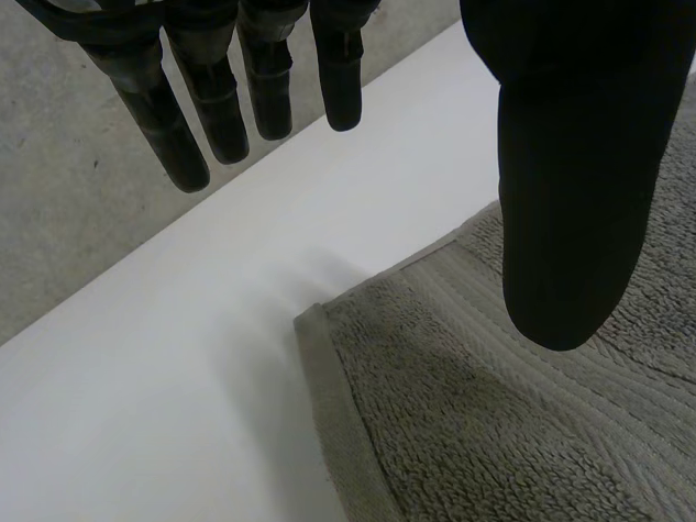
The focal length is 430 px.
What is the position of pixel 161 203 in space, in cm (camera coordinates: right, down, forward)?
(-22.2, -6.8, 51.1)

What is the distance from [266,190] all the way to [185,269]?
12.1 centimetres

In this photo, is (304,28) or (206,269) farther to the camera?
(304,28)

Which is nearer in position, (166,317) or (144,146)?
(166,317)

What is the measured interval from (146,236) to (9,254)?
133 mm

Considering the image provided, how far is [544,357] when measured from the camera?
0.17 m

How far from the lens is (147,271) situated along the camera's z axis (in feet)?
1.42

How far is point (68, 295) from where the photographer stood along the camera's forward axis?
1.590 feet

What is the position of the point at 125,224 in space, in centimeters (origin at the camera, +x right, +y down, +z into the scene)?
(-25.7, -4.2, 49.8)

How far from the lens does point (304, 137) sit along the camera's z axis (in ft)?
1.78

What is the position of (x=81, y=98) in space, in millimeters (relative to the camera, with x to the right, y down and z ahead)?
(-274, -168, 442)

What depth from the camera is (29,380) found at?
1.190 ft

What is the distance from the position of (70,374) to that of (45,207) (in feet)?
0.69

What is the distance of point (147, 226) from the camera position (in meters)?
0.51

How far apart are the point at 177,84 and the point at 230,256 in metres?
0.24

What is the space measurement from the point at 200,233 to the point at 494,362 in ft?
1.16

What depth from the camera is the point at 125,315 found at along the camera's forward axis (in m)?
0.38

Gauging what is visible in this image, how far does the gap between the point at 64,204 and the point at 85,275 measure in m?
0.08

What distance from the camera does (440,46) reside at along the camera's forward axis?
599 mm

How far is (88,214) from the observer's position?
47.6 centimetres

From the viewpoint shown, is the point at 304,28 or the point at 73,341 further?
the point at 304,28
